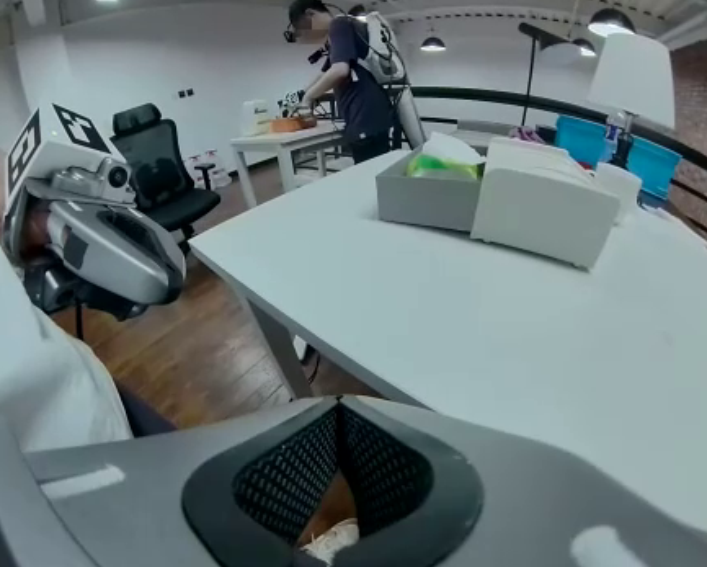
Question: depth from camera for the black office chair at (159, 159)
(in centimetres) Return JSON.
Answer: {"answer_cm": 128.4}

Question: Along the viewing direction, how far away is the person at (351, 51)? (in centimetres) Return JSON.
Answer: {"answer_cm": 103.8}

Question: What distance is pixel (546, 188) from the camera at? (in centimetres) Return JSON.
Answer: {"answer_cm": 18.8}

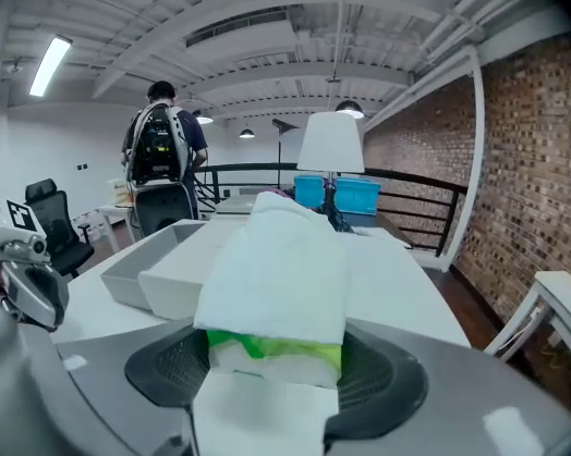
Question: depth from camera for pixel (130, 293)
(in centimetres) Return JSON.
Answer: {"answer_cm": 17.2}

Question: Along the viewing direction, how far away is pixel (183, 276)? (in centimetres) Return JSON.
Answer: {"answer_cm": 16.1}

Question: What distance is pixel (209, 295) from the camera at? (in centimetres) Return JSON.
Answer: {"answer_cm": 6.8}

